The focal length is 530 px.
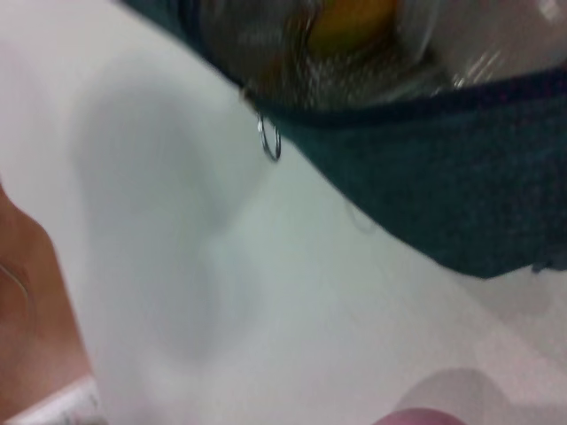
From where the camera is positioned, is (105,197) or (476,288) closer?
(476,288)

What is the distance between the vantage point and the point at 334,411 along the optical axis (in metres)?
0.268

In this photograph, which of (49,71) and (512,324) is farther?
(49,71)

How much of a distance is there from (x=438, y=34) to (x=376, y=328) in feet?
0.512

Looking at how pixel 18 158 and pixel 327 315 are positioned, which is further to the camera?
pixel 18 158

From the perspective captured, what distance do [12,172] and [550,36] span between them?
0.339m

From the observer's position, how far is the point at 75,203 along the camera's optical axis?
1.149ft

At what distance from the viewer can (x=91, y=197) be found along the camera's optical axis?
0.347 m

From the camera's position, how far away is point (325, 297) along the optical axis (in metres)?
0.283

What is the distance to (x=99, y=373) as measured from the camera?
318mm

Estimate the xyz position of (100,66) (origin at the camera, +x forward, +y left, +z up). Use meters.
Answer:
(0.372, 0.130, 0.101)

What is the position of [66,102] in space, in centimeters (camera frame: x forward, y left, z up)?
(37.4, 15.4, 7.7)

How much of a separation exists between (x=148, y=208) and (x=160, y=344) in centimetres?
8.3

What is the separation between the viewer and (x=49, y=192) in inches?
14.12

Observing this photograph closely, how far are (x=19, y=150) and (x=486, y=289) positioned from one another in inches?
12.33

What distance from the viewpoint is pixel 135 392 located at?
0.305 metres

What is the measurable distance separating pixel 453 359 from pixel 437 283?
36 millimetres

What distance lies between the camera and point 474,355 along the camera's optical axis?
10.06 inches

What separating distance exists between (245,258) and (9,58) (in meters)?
0.250

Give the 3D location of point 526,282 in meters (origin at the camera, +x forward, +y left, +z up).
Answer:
(0.257, -0.113, -0.033)

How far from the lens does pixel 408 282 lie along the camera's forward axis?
0.272 metres
